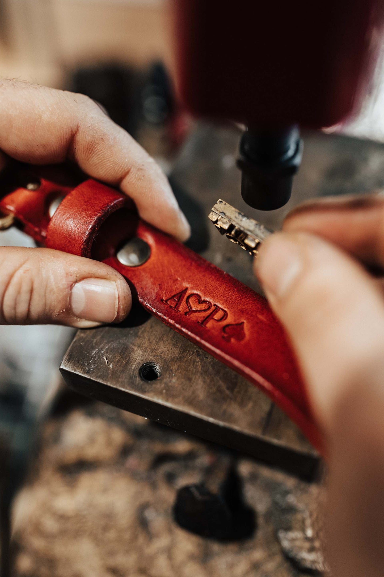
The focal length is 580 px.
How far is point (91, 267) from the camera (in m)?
0.176
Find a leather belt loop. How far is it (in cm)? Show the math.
Location: (82, 217)
Opposite edges: (54, 248), (109, 187)
Apparent size = √((109 - 54)² + (248 - 187)²) = 82 px
True size ≈ 2.5 cm
Depth = focal length × true size / apparent size = 580 × 2.5 / 82 = 17.7 cm
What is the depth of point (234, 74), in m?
0.128
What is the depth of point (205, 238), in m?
0.215
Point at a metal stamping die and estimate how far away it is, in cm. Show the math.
Location: (238, 227)
Opposite edges: (212, 207), (262, 242)
Apparent size = √((262 - 212)² + (242 - 207)²) = 61 px
True size ≈ 1.6 cm
Depth = focal length × true size / apparent size = 580 × 1.6 / 61 = 15.2 cm
